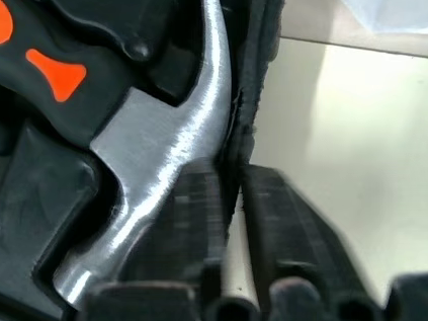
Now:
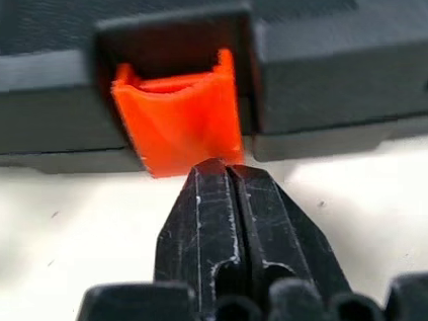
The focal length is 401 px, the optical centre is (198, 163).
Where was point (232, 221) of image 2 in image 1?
on the gripper
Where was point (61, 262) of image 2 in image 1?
out of view
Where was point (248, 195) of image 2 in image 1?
on the gripper
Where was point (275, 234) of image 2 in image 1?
on the gripper
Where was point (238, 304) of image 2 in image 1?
on the gripper
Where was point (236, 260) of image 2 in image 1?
on the gripper
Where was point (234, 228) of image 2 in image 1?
on the gripper
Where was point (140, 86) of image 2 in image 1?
out of view
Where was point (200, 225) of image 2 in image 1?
on the gripper
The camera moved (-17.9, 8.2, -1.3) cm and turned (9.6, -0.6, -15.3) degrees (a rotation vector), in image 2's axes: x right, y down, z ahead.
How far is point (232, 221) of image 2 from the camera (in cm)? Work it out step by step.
In image 1: it moves with the camera, so can't triangulate
Depth ≈ 7.3 cm
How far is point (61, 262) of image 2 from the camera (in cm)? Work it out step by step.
In image 1: out of view, so can't triangulate
Depth ≈ 13.2 cm
